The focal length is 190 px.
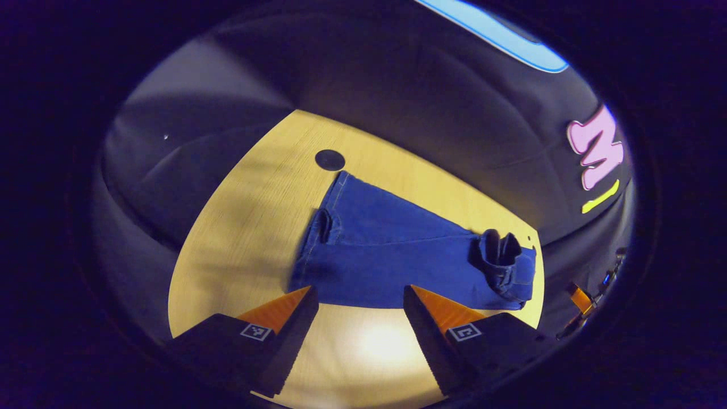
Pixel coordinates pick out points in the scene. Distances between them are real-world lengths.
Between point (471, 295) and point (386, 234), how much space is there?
223 millimetres

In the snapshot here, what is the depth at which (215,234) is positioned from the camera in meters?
0.17

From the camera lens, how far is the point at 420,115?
26.0 centimetres

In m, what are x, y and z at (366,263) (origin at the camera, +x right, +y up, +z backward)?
(0.004, -0.083, -0.226)

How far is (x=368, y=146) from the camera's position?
0.34 metres

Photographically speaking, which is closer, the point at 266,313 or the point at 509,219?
the point at 266,313

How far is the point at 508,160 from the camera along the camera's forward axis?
277 mm

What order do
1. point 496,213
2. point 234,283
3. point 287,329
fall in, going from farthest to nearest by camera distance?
point 496,213 → point 234,283 → point 287,329

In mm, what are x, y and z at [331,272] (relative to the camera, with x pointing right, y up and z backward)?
(-38, -89, -205)

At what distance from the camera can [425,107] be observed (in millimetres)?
238

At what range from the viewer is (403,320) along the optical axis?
201mm

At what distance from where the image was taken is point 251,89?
0.21m

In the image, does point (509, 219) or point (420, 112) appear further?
point (509, 219)

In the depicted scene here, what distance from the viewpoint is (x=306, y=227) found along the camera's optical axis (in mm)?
225

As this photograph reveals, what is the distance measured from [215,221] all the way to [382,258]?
234mm

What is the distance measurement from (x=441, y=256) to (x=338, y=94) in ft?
1.18

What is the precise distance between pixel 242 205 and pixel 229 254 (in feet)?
0.25

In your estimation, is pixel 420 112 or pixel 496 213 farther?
pixel 496 213

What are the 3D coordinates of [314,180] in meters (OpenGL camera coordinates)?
(-0.073, 0.045, -0.262)

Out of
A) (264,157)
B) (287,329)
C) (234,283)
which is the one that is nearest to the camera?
(287,329)

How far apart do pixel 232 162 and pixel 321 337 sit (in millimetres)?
370

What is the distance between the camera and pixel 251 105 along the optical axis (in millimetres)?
252

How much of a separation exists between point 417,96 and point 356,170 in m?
0.17
